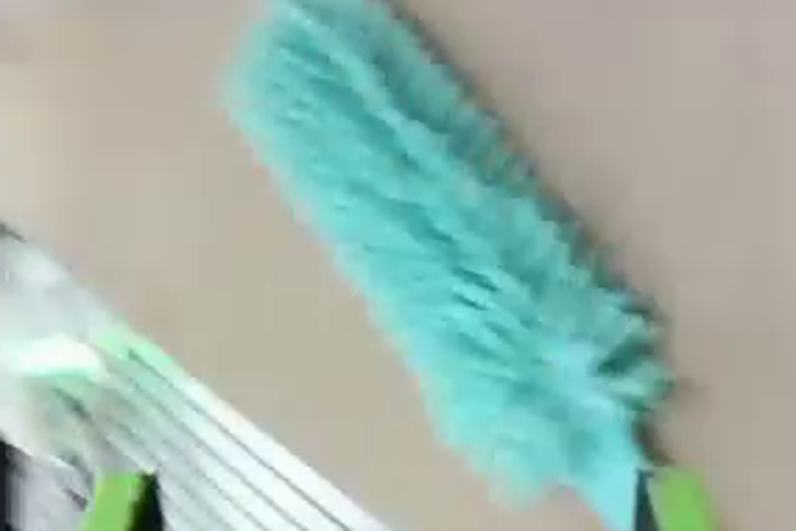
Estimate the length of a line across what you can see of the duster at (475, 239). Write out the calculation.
True size ≈ 10.4 cm
Opposite edges: (378, 320), (544, 183)
Size in the image = √((544 - 378)² + (320 - 183)²) = 215 px
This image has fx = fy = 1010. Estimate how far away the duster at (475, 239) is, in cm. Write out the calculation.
Depth = focal length · true size / size in the image = 1010 · 10.4 / 215 = 48.9 cm
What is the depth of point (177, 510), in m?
0.98
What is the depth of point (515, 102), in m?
0.45
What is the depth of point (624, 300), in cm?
41.0
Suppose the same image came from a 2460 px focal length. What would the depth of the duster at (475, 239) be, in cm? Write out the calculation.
Depth = focal length · true size / size in the image = 2460 · 10.4 / 215 = 119.0 cm
